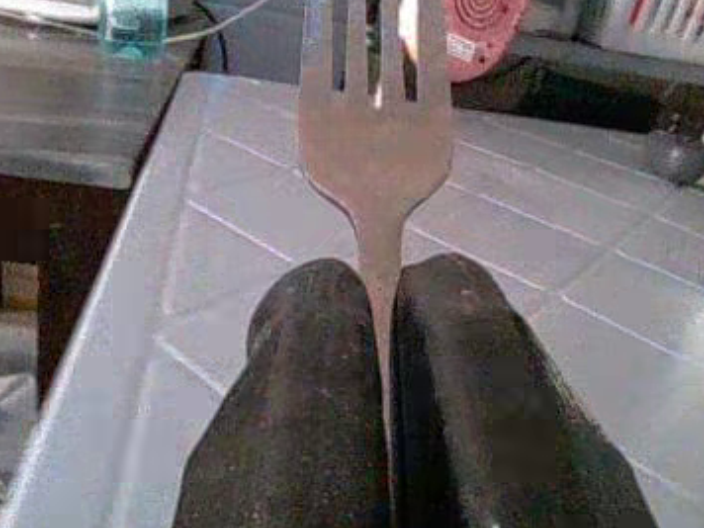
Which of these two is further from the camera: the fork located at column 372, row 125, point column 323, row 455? the fork located at column 372, row 125
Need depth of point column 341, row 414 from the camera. 67 mm
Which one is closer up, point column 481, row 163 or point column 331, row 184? point column 331, row 184
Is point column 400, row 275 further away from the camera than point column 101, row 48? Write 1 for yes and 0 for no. 0
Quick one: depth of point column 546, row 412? 69 mm
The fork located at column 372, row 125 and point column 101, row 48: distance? 766 mm
